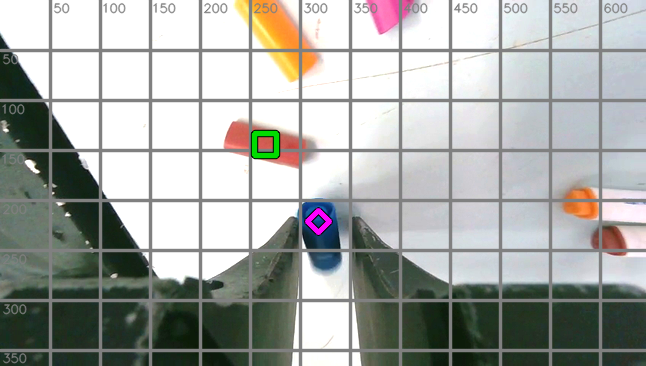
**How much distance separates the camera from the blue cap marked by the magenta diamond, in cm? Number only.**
12.9

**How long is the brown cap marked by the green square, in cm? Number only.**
3.1

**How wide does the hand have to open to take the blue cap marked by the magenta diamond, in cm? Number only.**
1.4

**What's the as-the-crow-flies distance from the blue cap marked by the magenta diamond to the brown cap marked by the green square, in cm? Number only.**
3.6

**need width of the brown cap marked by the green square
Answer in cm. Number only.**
1.2

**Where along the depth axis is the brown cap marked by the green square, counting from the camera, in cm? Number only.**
12.6

